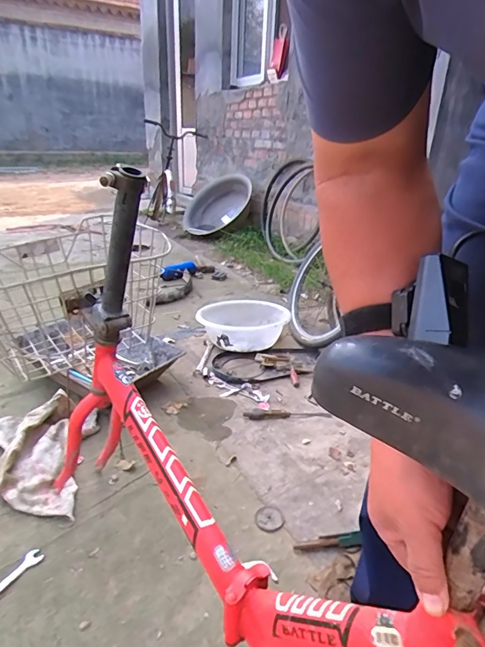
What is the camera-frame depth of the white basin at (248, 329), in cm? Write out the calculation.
Edge pixels: (195, 319), (290, 319)
Real size across the view ≈ 35.1 cm
Size in the image = 290 - 195 = 95 px
Focal length ≈ 420 px
Distance = focal length · real size / size in the image = 420 · 35.1 / 95 = 155.2 cm
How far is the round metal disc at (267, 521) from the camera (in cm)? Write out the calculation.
Edge pixels: (254, 519), (285, 519)
Real size across the view ≈ 6.2 cm
Size in the image = 285 - 254 = 31 px
Distance = focal length · real size / size in the image = 420 · 6.2 / 31 = 84.0 cm
